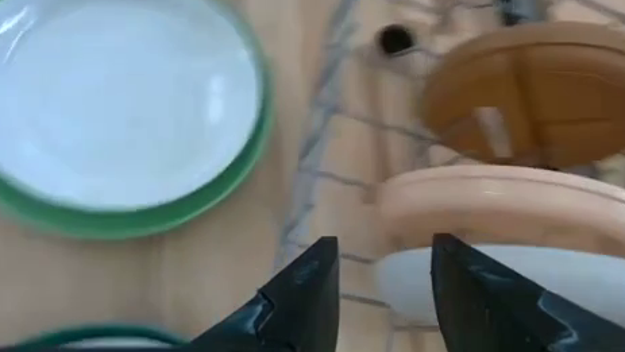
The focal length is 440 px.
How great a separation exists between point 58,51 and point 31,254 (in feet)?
0.562

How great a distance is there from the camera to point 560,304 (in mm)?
65

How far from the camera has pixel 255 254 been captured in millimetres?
393

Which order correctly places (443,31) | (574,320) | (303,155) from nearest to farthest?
(574,320) → (303,155) → (443,31)

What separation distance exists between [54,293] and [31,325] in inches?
1.03

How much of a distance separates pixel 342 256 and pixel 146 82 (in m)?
0.236

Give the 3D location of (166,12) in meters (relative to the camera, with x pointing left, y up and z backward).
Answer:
(0.136, 0.153, -0.425)

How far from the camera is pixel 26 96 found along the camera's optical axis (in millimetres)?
371

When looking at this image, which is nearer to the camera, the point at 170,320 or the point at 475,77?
the point at 475,77

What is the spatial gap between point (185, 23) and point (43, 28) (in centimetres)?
11.7

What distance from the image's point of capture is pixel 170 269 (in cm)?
37.2

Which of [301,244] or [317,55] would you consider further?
[317,55]

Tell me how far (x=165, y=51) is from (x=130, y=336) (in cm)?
24.9

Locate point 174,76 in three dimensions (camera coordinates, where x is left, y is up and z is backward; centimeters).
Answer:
(12.4, 9.1, -41.1)

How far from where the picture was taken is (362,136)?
459 millimetres

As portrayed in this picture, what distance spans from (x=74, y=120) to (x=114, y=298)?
149mm

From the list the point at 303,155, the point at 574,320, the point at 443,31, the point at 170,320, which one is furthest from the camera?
the point at 443,31

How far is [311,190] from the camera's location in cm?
42.5

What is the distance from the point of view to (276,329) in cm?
6.3

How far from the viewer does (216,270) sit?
0.380 metres

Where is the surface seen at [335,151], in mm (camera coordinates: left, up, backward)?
(-24, 24, -446)

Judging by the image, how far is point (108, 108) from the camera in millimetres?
388

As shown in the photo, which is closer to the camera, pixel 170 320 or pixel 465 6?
pixel 170 320
